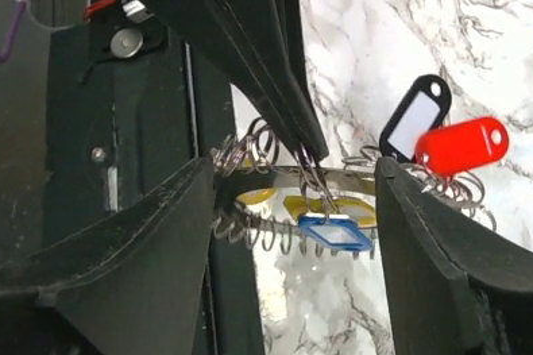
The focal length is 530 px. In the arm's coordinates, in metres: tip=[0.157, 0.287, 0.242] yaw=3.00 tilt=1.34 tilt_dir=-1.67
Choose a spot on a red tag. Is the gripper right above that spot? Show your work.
Red tag: at (477, 143)
Spot straight below the gripper: (326, 226)
Error right in the picture: about 0.064 m
Error up in the picture: about 0.037 m
Picture right, in the arm's axes = (cos(yaw), sin(yaw)) = (cos(3.00), sin(3.00)) = (-0.990, 0.141)
Picture up, in the arm's axes = (-sin(yaw), cos(yaw)) = (-0.141, -0.990)
Move = error right * picture right + error up * picture up = 0.064 * (-0.990, 0.141) + 0.037 * (-0.141, -0.990) = (-0.069, -0.028) m
Goal = tip + move = (0.157, 0.287) + (-0.069, -0.028) = (0.088, 0.259) m
Distance to move = sqrt((-0.069)^2 + (-0.028)^2) = 0.074 m
Lined up (within 0.02 m)? 0.074 >= 0.02, so no
